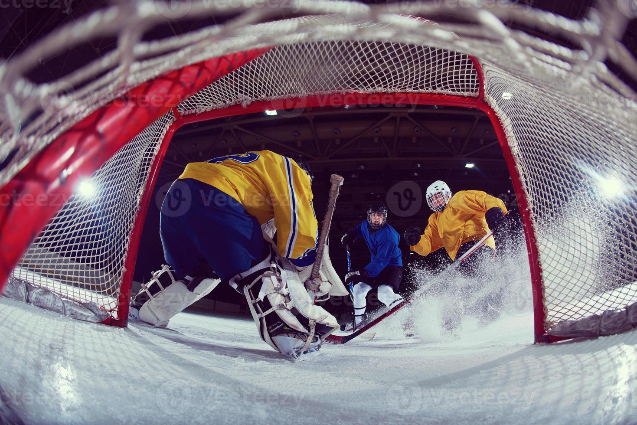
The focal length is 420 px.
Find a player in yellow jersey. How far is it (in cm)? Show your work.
Position in the image: (242, 248)
Edges: (192, 164), (307, 351)
Span in pixels = sqrt((307 - 192)^2 + (351 - 164)^2) = 220 px
True span: about 117.6 cm
Depth = focal length * true span / span in pixels = 420 * 117.6 / 220 = 224.5 cm
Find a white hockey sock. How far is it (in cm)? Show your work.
Position in the image: (360, 300)
Edges: (358, 324), (362, 282)
Span in pixels = sqrt((362 - 358)^2 + (324 - 282)^2) = 42 px
True span: about 48.3 cm
Depth = focal length * true span / span in pixels = 420 * 48.3 / 42 = 483.0 cm
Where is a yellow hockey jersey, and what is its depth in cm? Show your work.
Position in the image: (268, 196)
Edges: (220, 157), (318, 238)
Span in pixels = sqrt((318 - 220)^2 + (238 - 157)^2) = 127 px
True span: about 69.3 cm
Depth = focal length * true span / span in pixels = 420 * 69.3 / 127 = 229.2 cm
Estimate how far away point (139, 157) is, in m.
2.805
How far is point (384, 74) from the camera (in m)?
2.731
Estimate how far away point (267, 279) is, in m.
2.200
